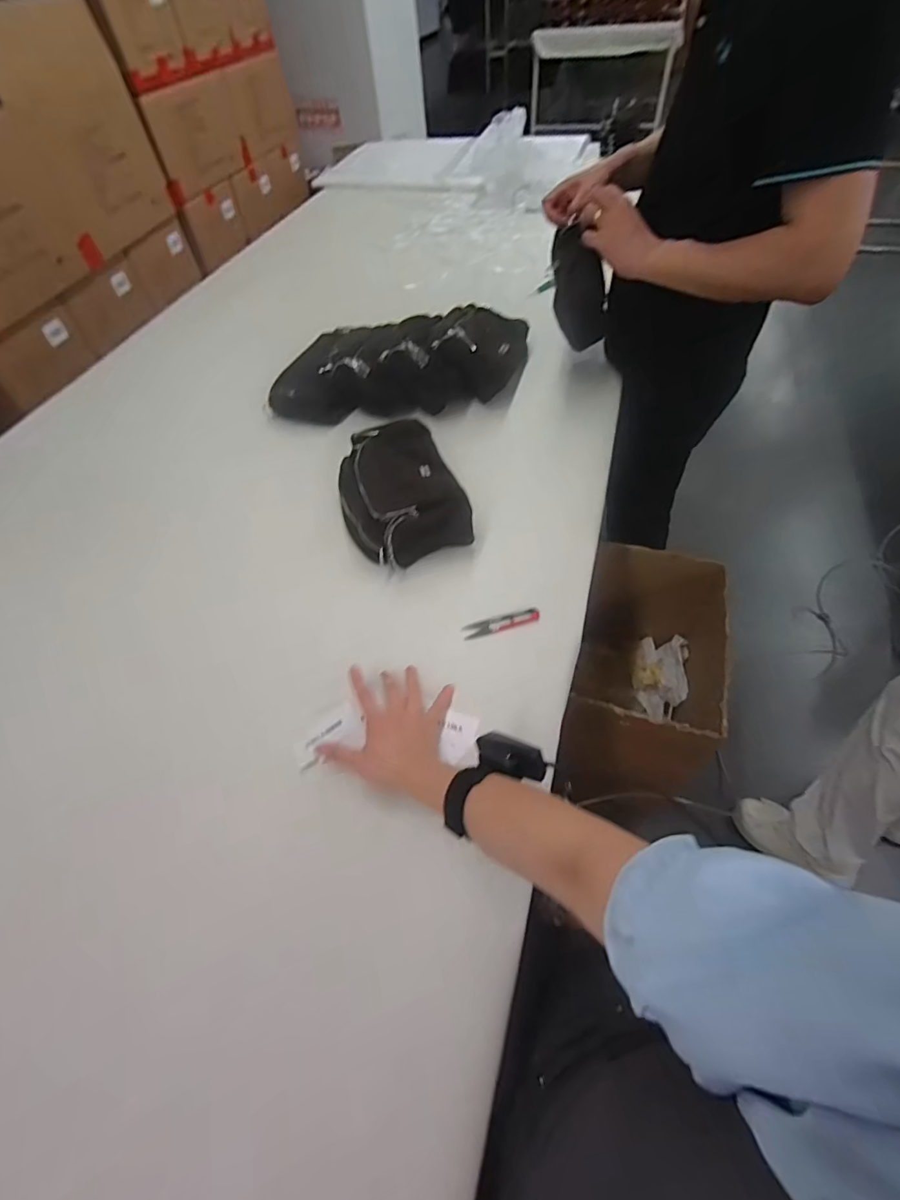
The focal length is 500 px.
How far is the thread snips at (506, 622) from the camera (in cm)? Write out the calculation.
Edge pixels: (463, 633), (539, 612)
True size ≈ 11.0 cm
Apparent size = √((539 - 463)² + (633 - 612)²) = 79 px
Depth = focal length × true size / apparent size = 500 × 11.0 / 79 = 69.6 cm
